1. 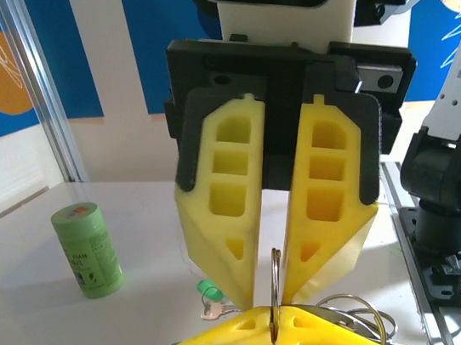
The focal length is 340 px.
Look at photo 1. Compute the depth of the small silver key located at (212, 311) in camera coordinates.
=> About 0.368 m from the camera.
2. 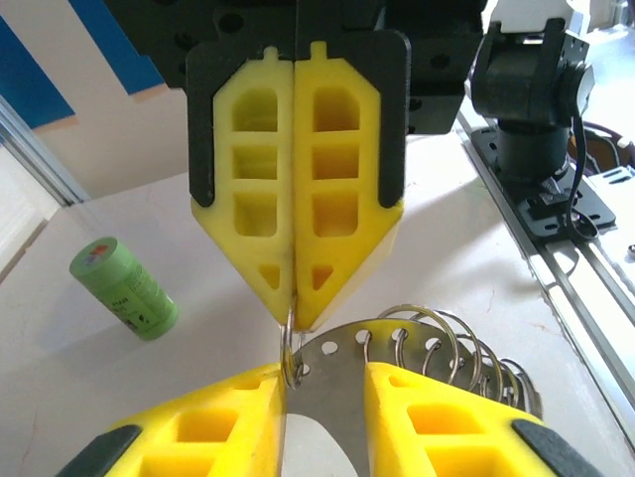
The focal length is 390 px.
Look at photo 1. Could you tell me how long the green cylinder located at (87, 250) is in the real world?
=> 0.116 m, roughly.
